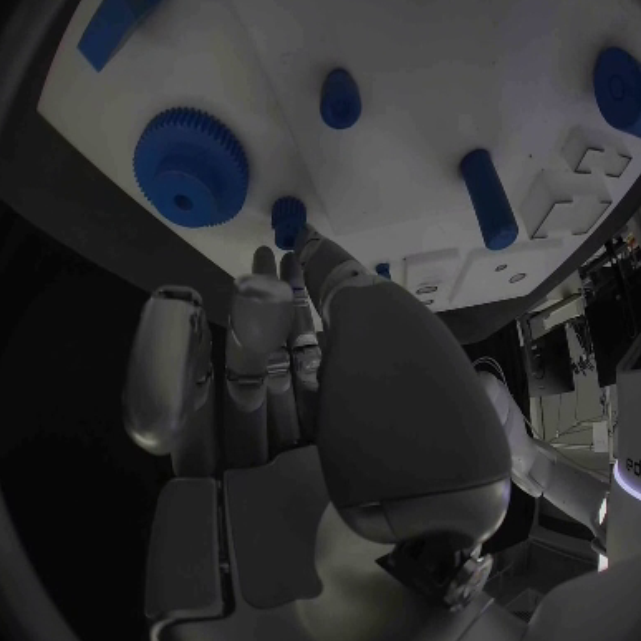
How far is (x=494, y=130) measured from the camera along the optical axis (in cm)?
7.0

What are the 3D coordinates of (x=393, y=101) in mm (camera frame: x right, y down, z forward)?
(27, -66, 66)

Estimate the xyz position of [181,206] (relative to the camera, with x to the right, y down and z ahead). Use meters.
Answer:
(-0.070, -0.045, 0.094)

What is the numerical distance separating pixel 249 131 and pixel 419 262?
0.512 ft

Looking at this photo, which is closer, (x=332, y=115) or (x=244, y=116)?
(x=332, y=115)

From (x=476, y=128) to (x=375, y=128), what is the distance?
4.9cm

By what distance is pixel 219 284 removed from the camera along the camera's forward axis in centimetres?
22.9

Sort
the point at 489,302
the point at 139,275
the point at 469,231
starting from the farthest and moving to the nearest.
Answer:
the point at 489,302, the point at 139,275, the point at 469,231

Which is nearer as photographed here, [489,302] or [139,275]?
[139,275]

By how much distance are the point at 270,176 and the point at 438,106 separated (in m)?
0.09

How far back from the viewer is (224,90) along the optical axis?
2.66 inches

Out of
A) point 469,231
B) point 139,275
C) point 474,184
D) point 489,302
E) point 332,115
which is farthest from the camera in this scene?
point 489,302

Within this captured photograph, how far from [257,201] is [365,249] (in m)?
0.09

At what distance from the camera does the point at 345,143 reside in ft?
0.27

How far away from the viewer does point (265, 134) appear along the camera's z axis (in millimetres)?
88

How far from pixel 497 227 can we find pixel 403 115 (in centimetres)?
5.3

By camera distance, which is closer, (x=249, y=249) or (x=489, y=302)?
(x=249, y=249)

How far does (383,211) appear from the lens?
0.12 m

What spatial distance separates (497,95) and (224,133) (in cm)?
11.9

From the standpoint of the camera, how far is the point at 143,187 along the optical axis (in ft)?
0.28

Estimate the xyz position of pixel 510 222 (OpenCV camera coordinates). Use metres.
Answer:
(0.077, -0.031, 0.067)

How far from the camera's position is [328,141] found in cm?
8.1

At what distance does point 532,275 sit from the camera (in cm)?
19.7
